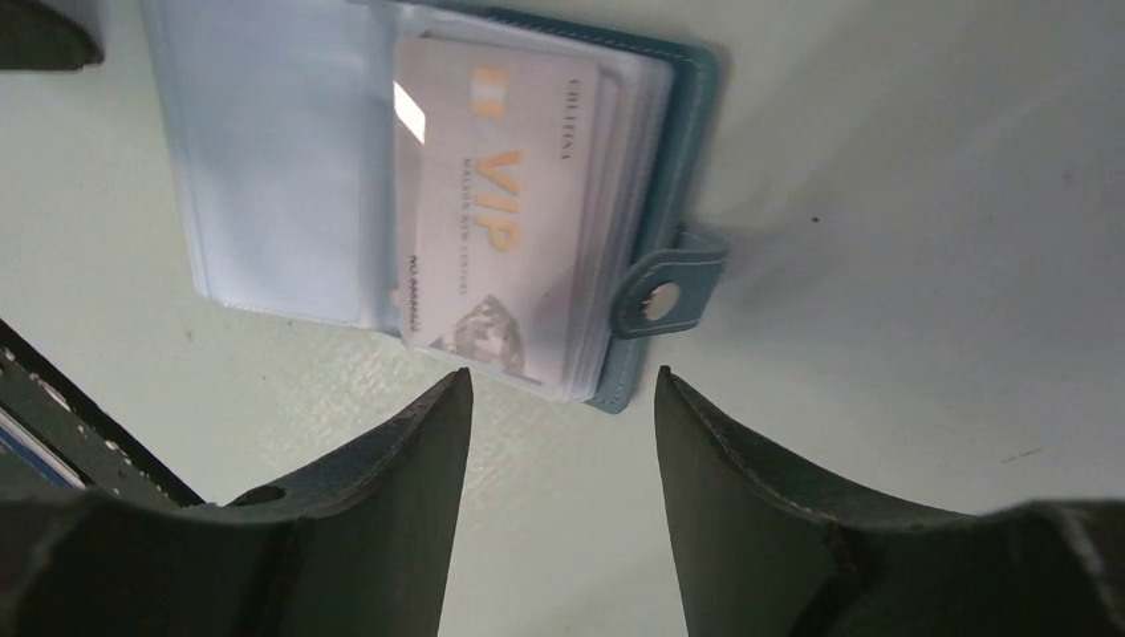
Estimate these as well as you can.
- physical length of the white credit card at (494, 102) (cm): 8
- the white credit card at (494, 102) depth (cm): 14
